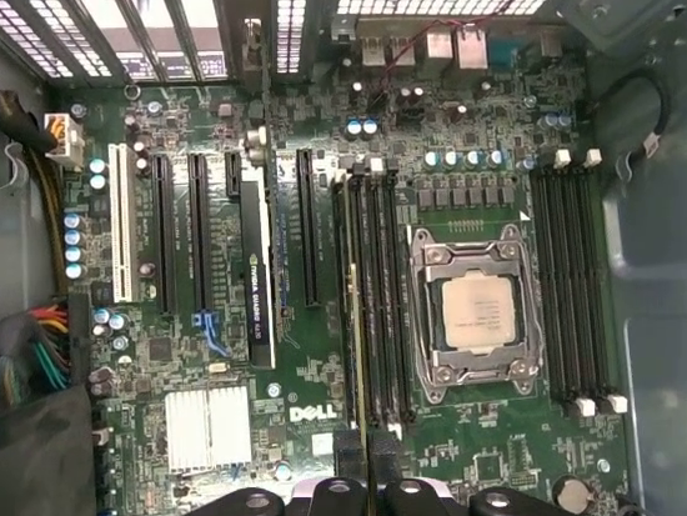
What distance separates the white heatsink from the camera, in cm?
26.5
gripper aperture needed for the white heatsink, in cm?
4.3
Not the pixel distance, the real one: how far is the socket at pixel (475, 311) from the white heatsink at pixel (205, 426), in cm?
16.5
In this picture, how far from the camera is the socket, in cm?
28.9
